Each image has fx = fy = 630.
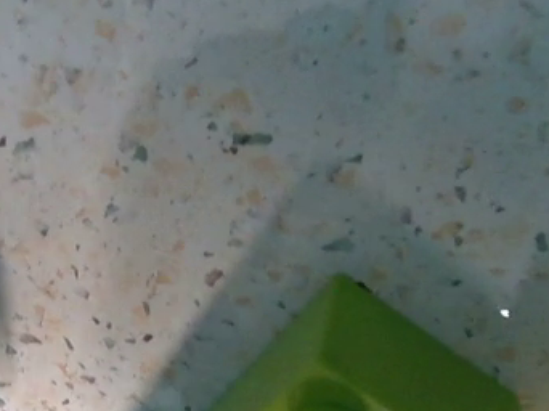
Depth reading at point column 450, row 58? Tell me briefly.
I'd say 7.1 centimeters.
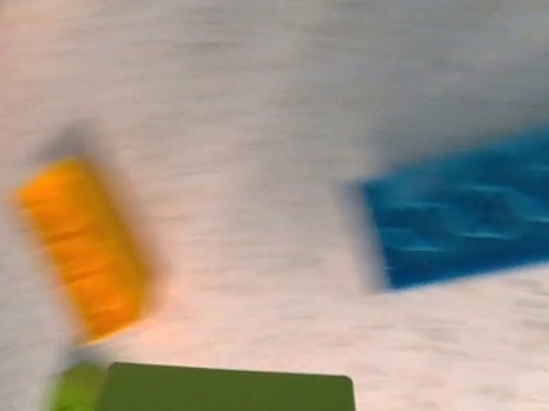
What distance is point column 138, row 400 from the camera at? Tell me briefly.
Estimated at 7.1 centimeters.
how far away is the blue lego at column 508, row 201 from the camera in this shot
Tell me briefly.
Depth: 15.6 centimeters.
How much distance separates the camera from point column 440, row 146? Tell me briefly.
It's roughly 18.1 centimeters from the lens.
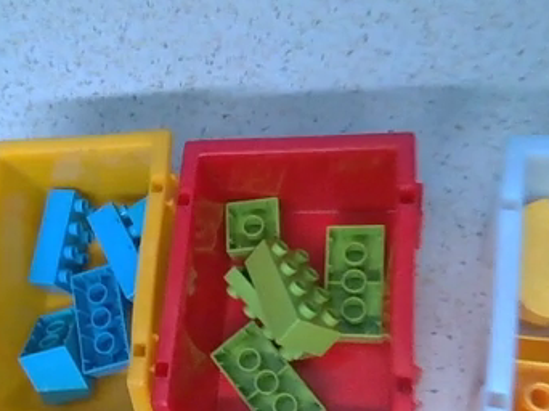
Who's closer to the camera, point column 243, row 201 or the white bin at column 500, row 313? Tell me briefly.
Going with the white bin at column 500, row 313.
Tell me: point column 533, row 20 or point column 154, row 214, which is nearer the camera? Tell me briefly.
Should be point column 154, row 214.
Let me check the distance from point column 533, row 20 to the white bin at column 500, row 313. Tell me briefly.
~22.4 centimeters
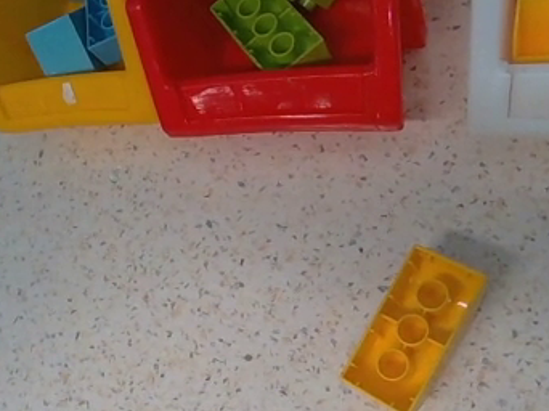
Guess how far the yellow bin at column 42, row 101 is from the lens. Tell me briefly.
It's 35.2 centimeters away.
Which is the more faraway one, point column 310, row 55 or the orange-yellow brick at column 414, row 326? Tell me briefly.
I think point column 310, row 55.
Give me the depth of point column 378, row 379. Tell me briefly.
Maybe 25.1 centimeters.
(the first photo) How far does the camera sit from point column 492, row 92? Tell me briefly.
Depth: 7.2 centimeters.
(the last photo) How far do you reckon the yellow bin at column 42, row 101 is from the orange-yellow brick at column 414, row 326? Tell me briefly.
About 23.6 centimeters.
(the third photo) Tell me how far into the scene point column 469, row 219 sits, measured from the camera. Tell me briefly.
The depth is 37.8 centimeters.
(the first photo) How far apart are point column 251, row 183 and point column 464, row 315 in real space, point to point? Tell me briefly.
Just about 3.3 centimeters.
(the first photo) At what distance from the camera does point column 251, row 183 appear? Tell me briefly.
8.2 centimeters or so.
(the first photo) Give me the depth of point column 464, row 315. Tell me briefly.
That's 8.4 centimeters.
